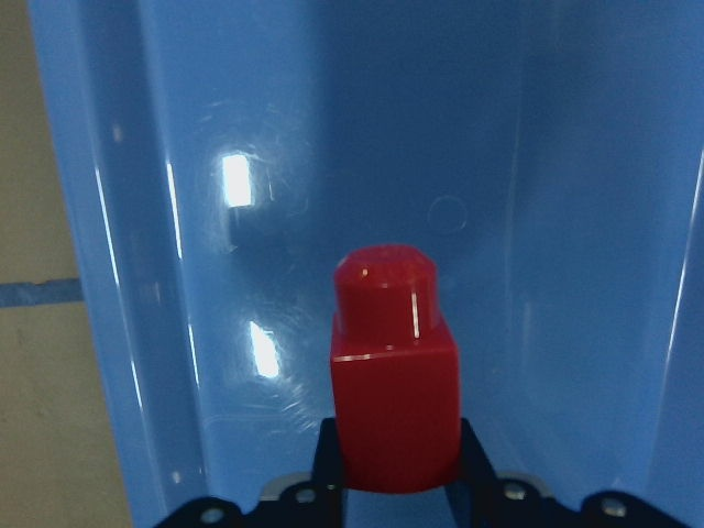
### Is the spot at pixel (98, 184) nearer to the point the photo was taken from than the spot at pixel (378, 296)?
no

